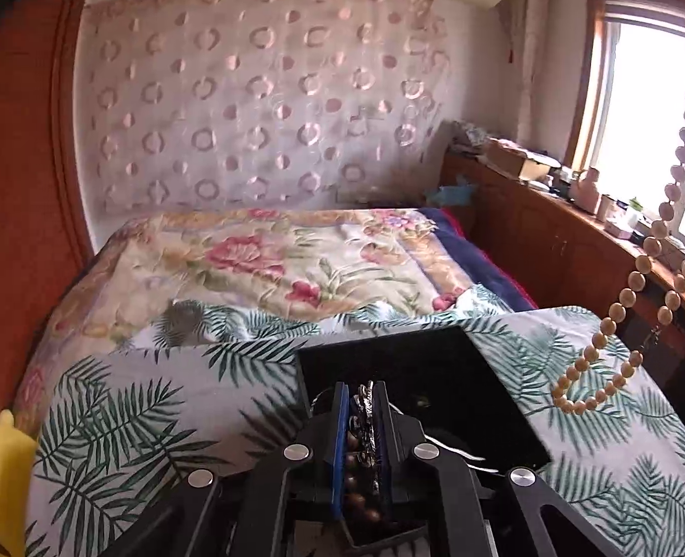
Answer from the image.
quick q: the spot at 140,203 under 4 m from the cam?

yes

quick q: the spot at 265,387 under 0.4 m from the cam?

yes

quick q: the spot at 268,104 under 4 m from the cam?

yes

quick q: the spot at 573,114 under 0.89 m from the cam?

no

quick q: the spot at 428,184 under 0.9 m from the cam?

no

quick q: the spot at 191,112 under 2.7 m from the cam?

yes

